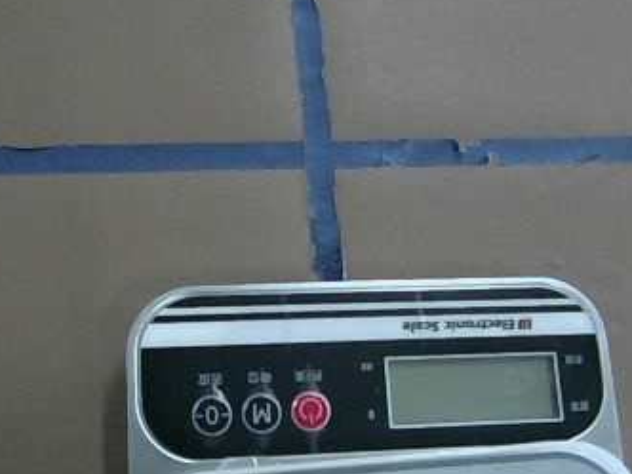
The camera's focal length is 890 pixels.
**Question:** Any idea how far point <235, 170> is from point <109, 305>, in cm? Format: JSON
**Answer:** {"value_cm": 6.2}

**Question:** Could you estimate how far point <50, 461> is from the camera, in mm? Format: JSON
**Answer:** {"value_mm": 261}

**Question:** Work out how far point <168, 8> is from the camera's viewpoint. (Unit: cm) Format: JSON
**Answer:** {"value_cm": 31.0}

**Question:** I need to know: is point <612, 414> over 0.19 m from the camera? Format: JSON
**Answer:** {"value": true}

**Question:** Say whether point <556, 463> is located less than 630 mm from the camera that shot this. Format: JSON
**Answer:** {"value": true}

